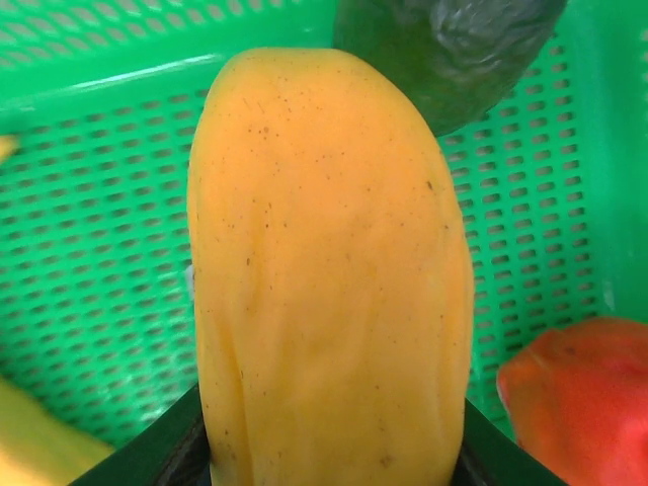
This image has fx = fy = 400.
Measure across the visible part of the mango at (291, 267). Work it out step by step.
True span ~ 5.0 cm
Opposite edges: (193, 267), (470, 267)
Span in the image = 470 - 193 = 277 px
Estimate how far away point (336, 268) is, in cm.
6.5
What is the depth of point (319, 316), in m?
0.064
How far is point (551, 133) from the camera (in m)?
0.161
